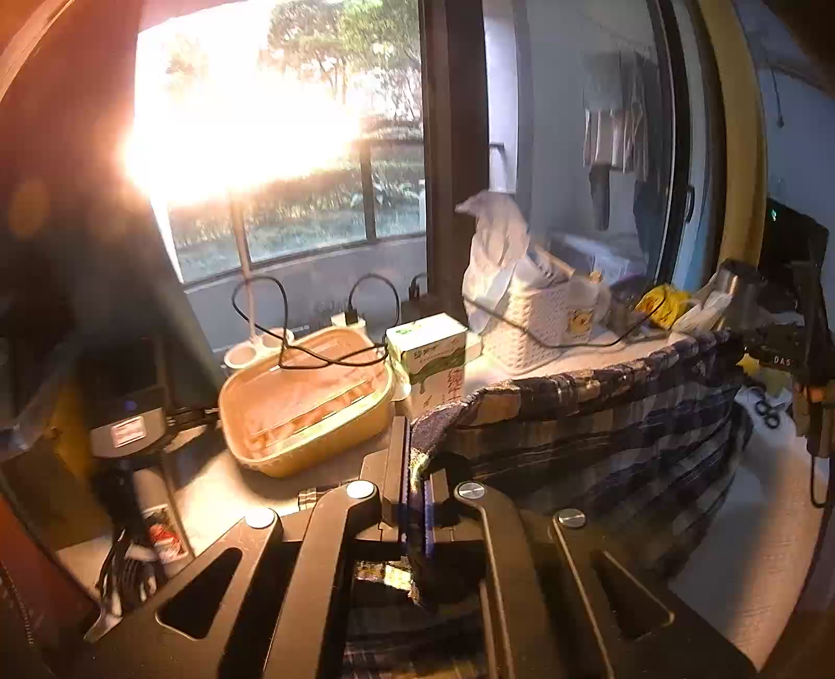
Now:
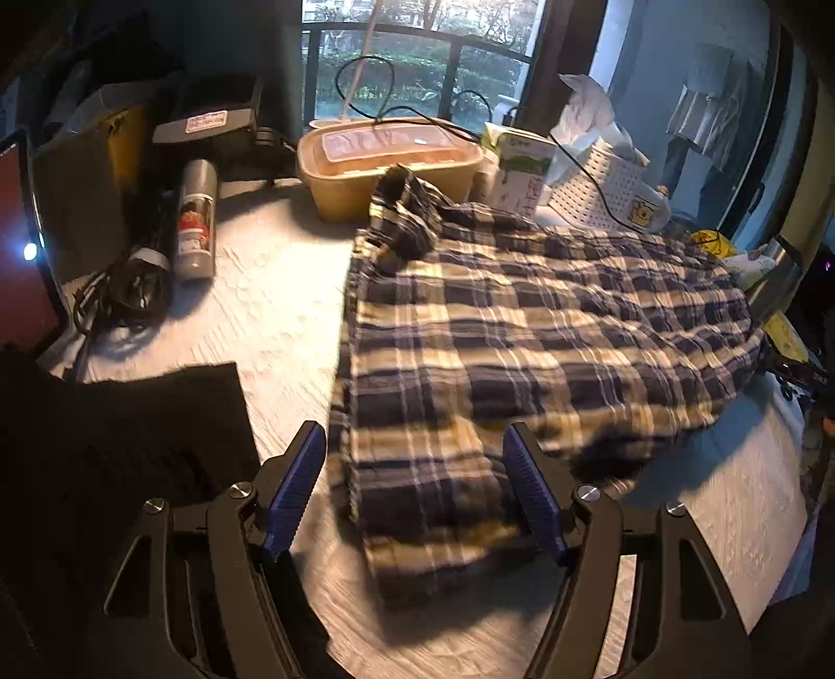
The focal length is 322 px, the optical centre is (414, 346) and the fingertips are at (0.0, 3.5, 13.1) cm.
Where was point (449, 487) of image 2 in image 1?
out of view
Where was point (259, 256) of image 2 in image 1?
[226, 529]
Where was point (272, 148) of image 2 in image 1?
[197, 421]
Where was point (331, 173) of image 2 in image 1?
[257, 451]
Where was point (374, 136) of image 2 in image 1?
[285, 383]
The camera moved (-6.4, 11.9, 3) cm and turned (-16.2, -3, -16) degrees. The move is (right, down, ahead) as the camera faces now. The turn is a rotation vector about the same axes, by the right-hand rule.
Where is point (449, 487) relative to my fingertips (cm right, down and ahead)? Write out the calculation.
In image 1: out of view, so can't triangulate
Estimated depth ~ 10.7 cm
Right of the camera ~ 1.2 cm
Down from the camera ~ 5.1 cm
Offset = (right, down, depth) - fingertips = (1.2, 5.1, 10.7) - (0.0, 3.5, 13.1) = (1.2, 1.6, -2.4) cm
Between the fingers? maybe
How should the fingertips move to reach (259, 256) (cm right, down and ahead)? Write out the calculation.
In image 1: (226, 529)
Lens distortion: too large to triangulate
Estimated depth ~ 22.2 cm
Right of the camera ~ -12.0 cm
Down from the camera ~ -6.9 cm
Offset = (right, down, depth) - fingertips = (-12.0, -6.9, 22.2) - (0.0, 3.5, 13.1) = (-12.0, -10.4, 9.1) cm
Between the fingers? no
